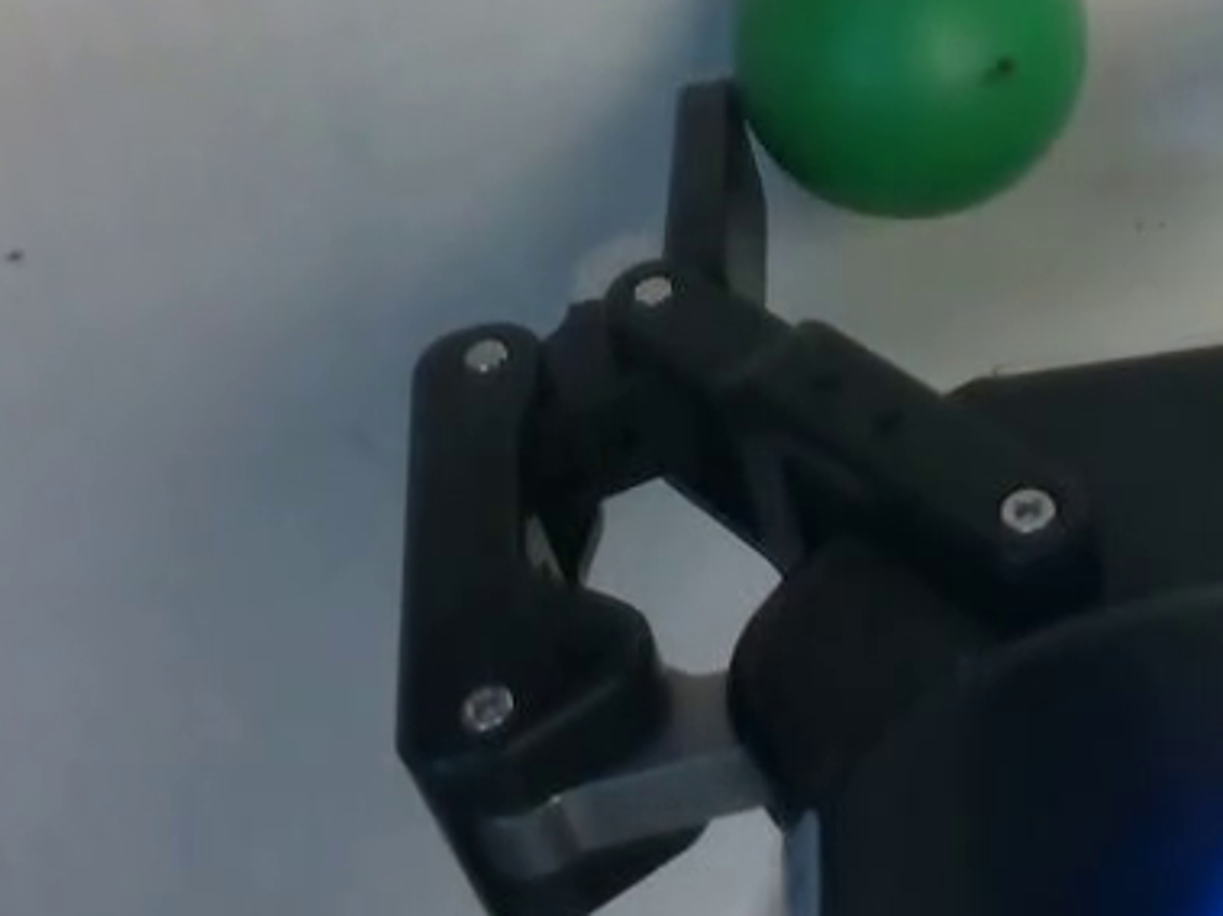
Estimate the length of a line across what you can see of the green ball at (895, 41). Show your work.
Actual span ~ 4.1 cm
Endpoints: (737, 41), (1082, 41)
Span in pixels = 1082 - 737 = 345 px
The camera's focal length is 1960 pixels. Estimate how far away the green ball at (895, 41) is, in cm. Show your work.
Depth = focal length * actual span / span in pixels = 1960 * 4.1 / 345 = 23.3 cm
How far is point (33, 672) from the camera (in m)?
0.310
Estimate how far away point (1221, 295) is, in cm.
30.4
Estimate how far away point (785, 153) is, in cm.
23.3
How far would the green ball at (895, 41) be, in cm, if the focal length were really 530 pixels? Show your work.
Depth = focal length * actual span / span in pixels = 530 * 4.1 / 345 = 6.3 cm
